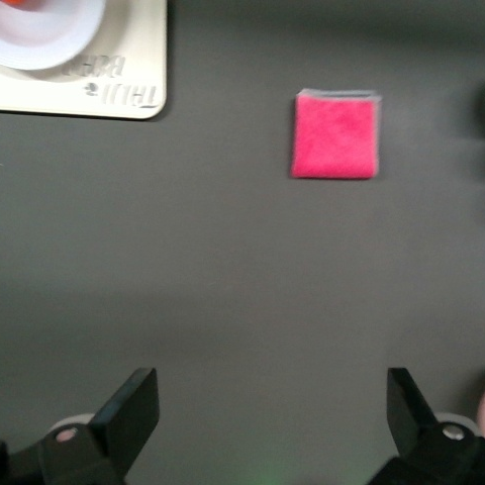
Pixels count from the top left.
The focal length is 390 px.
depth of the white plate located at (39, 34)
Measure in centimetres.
around 54.2 cm

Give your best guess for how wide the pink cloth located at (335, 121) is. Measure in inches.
around 4.6 in

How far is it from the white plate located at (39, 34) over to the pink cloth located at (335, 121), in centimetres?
around 43.2 cm

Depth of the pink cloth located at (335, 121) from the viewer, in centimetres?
around 55.1 cm

